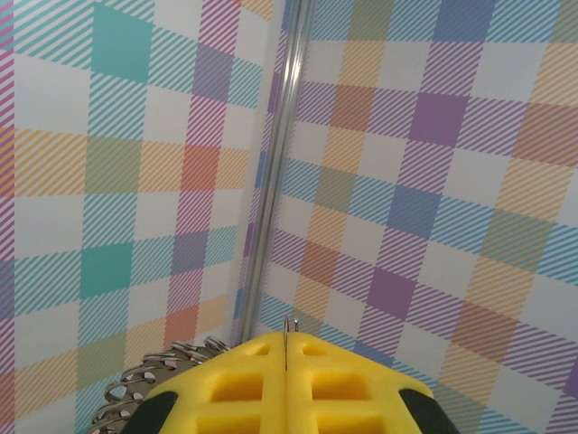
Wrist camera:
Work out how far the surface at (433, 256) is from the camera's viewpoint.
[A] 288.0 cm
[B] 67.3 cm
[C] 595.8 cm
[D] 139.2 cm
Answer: B
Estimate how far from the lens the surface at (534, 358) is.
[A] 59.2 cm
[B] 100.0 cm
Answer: A
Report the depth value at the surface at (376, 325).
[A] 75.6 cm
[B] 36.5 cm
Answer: A
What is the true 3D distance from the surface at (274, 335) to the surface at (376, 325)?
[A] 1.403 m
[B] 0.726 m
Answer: B
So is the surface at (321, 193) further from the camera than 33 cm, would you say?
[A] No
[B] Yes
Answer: B
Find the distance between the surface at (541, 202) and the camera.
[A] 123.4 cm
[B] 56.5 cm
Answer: B
